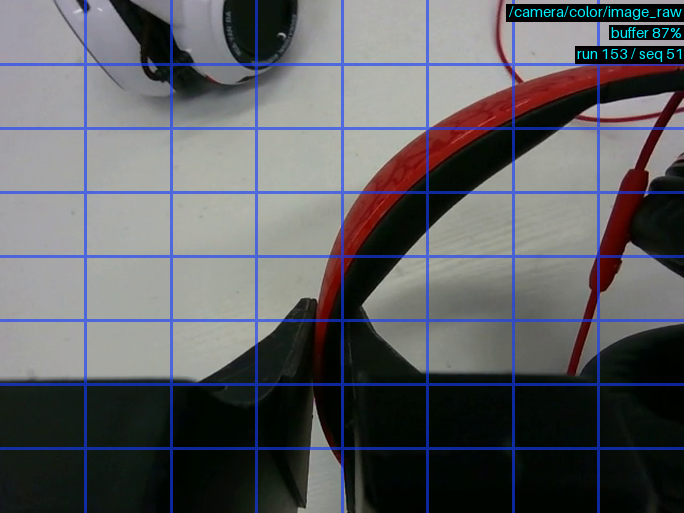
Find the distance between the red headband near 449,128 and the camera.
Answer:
From the lens, the red headband near 449,128 is about 99 mm away.
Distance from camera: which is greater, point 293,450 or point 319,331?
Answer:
In terms of distance to the camera, between point 293,450 and point 319,331 the larger belongs to point 319,331.
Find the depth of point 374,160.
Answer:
Looking through the camera, point 374,160 is about 290 mm away.
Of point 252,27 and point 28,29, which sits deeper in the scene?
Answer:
Between point 252,27 and point 28,29, the more distant from the lens is point 28,29.
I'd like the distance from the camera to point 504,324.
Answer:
In camera coordinates, point 504,324 has a depth of 257 mm.
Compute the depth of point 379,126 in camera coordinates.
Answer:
From where the picture was taken, point 379,126 is about 295 mm away.
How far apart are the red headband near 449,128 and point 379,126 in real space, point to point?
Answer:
Measured point to point, the red headband near 449,128 and point 379,126 are 206 mm apart.
